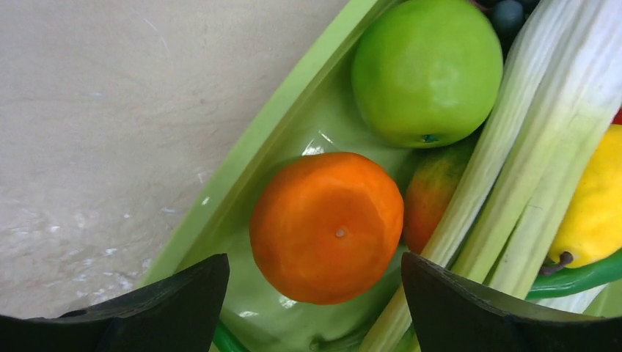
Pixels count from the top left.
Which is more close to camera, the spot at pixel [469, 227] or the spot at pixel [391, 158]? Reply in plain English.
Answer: Between the spot at pixel [469, 227] and the spot at pixel [391, 158], the one that comes first in depth is the spot at pixel [469, 227].
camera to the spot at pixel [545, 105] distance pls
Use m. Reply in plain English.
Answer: The spot at pixel [545, 105] lies at roughly 0.147 m from the camera.
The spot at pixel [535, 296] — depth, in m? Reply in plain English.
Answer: From the viewpoint of this photo, the spot at pixel [535, 296] is 0.182 m away.
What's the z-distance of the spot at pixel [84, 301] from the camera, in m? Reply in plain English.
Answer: The spot at pixel [84, 301] has a depth from the camera of 0.176 m.
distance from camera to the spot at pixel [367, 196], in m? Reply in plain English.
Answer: The camera sees the spot at pixel [367, 196] at a depth of 0.154 m.
